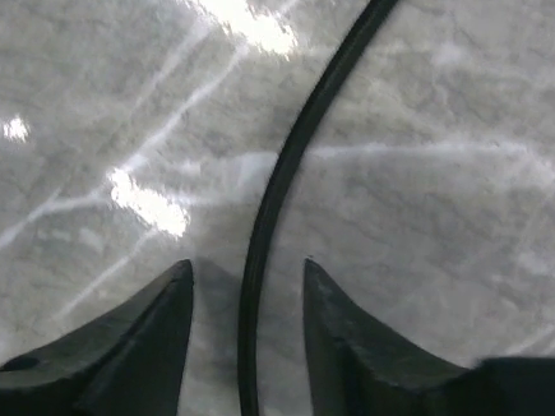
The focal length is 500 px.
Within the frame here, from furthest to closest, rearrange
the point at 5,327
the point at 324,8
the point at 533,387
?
the point at 5,327 → the point at 324,8 → the point at 533,387

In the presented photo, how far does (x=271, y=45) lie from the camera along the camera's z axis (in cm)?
14.6

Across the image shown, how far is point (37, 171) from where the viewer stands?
0.505 feet

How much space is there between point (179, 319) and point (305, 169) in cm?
5.9

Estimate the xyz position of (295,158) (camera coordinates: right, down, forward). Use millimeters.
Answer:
(5, -14, 149)

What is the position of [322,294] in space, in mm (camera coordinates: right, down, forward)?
(10, 19, 113)

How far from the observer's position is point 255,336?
16.3 cm

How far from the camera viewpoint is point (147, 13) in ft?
0.47

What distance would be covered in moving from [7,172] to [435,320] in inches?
5.65

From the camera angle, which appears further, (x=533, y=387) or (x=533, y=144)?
(x=533, y=144)

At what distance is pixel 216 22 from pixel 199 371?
11.1cm

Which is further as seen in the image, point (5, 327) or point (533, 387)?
point (5, 327)

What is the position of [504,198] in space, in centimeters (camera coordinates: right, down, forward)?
(6.9, -0.3, 15.3)

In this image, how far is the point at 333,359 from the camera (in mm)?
80

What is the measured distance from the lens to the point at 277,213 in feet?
0.50

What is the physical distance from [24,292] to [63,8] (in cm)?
9.0

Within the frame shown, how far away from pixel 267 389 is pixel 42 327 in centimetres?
7.8

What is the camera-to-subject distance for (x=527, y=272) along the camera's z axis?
0.16 meters

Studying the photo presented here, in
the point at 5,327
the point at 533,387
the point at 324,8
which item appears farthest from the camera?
the point at 5,327

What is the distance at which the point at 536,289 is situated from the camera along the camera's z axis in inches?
6.25

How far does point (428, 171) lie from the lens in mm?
152

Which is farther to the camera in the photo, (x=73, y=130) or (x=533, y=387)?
(x=73, y=130)
